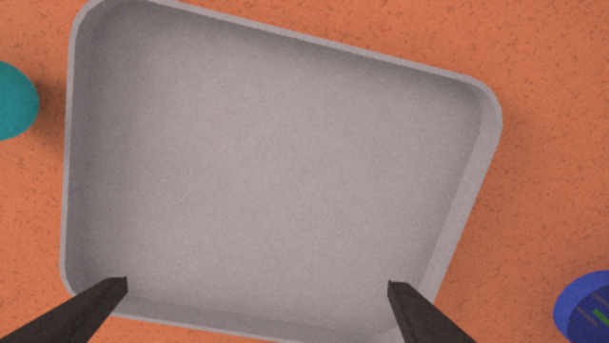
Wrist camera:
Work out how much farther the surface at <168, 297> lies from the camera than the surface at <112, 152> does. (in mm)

34 millimeters

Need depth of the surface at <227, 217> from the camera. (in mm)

242 millimeters

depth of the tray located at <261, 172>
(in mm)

233 millimeters

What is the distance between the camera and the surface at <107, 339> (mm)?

271 millimeters

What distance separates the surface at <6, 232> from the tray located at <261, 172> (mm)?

169 millimeters

